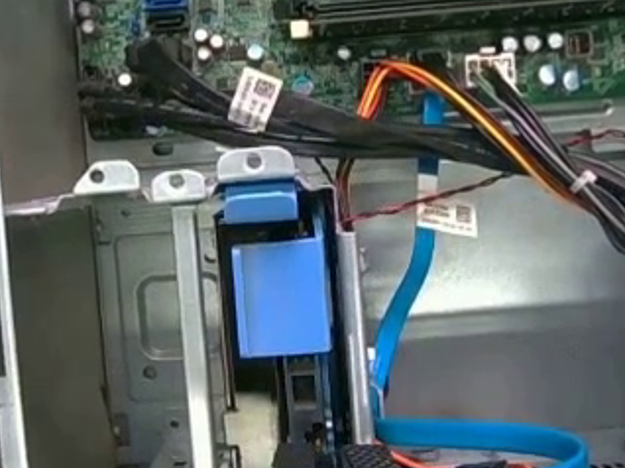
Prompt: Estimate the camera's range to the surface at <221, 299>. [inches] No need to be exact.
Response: 7 inches

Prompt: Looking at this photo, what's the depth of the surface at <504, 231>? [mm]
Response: 339 millimeters

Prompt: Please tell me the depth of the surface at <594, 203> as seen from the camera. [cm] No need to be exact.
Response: 26 centimeters

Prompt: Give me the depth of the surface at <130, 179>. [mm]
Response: 175 millimeters

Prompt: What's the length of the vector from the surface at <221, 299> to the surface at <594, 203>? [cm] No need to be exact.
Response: 14 centimeters

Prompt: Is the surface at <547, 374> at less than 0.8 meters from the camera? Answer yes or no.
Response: yes

